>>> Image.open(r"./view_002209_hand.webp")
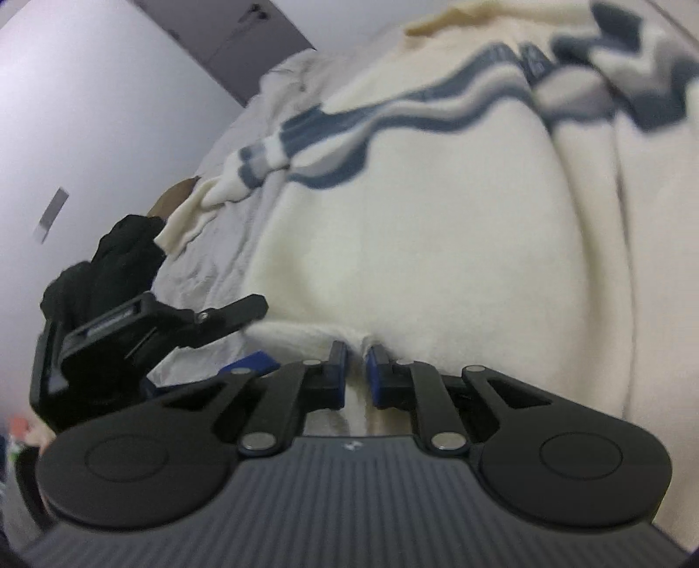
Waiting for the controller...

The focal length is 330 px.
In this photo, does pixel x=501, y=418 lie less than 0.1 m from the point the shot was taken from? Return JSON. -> {"result": true}
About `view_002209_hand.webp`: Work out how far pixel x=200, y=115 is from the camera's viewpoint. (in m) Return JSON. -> {"result_m": 1.9}
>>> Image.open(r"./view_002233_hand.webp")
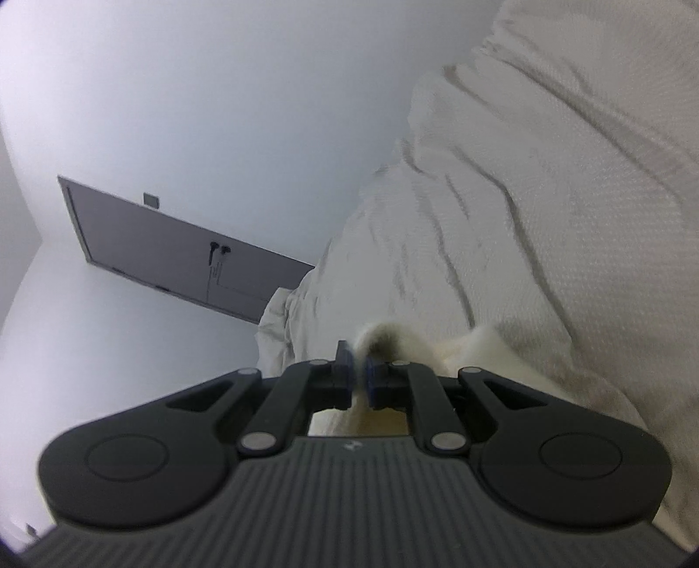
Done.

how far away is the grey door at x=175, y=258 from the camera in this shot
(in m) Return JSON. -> {"result_m": 1.8}
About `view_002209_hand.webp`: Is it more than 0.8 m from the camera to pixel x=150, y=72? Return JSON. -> {"result": true}
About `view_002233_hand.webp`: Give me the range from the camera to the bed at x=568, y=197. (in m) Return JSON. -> {"result_m": 0.2}
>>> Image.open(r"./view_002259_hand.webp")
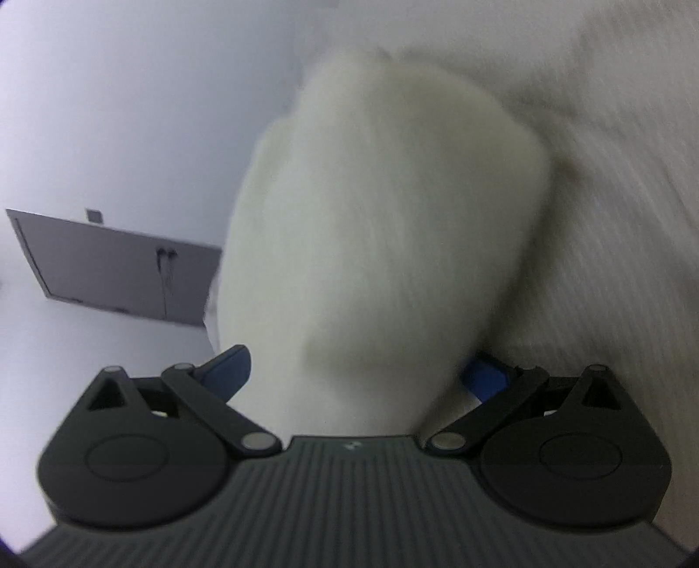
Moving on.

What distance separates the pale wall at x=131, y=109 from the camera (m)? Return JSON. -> {"result_m": 0.9}
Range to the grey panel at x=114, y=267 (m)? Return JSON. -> {"result_m": 1.6}
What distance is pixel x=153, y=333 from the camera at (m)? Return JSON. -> {"result_m": 2.0}
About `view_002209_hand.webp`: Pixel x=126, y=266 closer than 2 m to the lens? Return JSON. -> {"result": true}
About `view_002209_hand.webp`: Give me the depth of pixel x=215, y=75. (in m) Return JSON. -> {"result_m": 1.9}
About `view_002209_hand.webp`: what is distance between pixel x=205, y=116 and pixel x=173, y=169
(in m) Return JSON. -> {"result_m": 0.5}
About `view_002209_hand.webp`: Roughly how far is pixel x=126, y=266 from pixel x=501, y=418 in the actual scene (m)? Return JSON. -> {"result_m": 0.9}
